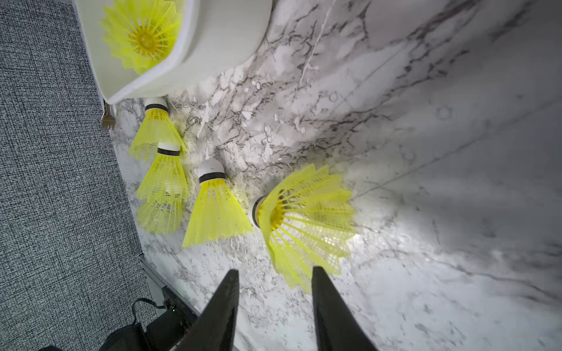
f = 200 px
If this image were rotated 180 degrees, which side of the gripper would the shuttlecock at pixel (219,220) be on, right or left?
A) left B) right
B
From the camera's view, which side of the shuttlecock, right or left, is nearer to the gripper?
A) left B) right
B
